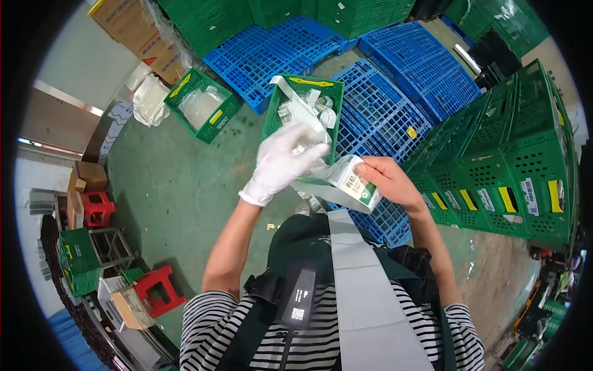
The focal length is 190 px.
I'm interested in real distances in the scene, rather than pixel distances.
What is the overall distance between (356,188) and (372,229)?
90.7 centimetres

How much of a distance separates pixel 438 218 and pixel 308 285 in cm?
98.4

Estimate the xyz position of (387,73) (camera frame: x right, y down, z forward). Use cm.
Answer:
(66.4, -92.3, 123.5)

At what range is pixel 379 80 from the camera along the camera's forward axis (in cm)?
111.1

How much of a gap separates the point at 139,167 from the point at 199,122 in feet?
2.490

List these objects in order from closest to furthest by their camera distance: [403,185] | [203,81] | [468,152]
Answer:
[403,185] → [468,152] → [203,81]

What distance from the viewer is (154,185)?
4.031 ft

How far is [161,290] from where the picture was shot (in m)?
1.139

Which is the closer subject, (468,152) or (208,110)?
(468,152)

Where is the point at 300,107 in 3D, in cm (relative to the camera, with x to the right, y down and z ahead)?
(-3.0, -48.3, 108.9)

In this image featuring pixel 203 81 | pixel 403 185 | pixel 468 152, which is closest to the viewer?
pixel 403 185

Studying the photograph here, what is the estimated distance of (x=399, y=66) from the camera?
3.604ft

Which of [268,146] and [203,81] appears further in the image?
[203,81]

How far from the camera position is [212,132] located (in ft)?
3.935

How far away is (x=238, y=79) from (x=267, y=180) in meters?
1.245

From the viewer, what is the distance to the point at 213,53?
113.9 centimetres

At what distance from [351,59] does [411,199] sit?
1437 mm

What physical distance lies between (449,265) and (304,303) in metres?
0.301

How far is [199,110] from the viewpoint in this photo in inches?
50.44

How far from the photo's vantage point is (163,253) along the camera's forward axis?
1.188m

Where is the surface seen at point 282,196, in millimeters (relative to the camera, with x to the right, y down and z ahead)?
(-147, 61, 1223)

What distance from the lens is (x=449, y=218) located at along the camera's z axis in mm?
742
